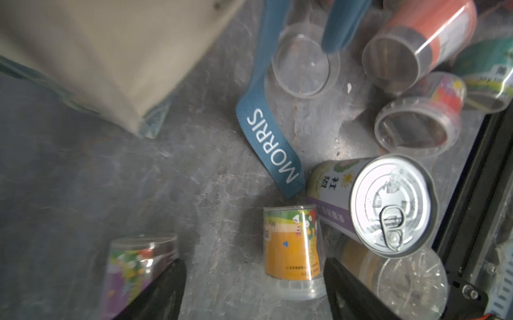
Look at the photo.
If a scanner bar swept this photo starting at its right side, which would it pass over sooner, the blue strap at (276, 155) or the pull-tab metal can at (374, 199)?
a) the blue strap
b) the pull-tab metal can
b
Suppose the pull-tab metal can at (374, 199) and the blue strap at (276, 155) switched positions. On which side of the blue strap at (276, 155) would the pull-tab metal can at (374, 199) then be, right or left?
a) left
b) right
a
